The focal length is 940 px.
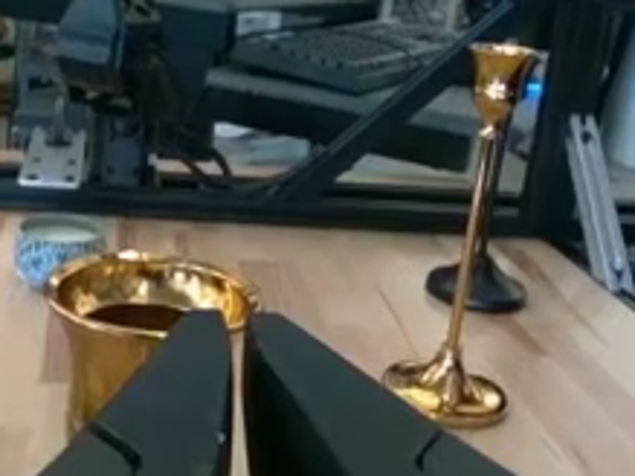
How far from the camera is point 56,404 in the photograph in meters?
0.413

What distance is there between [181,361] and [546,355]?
1.565 ft

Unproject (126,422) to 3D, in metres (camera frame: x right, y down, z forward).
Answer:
(-0.016, 0.015, 0.075)

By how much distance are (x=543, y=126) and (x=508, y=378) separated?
0.883 feet

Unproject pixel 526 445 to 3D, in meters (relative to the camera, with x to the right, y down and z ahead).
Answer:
(0.092, 0.094, 0.457)

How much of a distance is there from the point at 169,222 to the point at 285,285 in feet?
0.378

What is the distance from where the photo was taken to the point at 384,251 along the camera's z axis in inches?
25.71

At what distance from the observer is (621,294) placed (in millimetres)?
655

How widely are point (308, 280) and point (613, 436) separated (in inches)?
7.59

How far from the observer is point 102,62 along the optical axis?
650mm

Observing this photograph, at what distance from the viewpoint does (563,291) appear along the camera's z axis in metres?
0.638

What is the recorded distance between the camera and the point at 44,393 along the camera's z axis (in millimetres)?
414

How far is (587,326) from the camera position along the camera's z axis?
59.4 cm

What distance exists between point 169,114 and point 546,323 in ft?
1.005

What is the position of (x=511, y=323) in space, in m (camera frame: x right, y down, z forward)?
(0.109, 0.049, 0.579)

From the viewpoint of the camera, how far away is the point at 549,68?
2.362ft

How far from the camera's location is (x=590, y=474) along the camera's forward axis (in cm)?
44.5
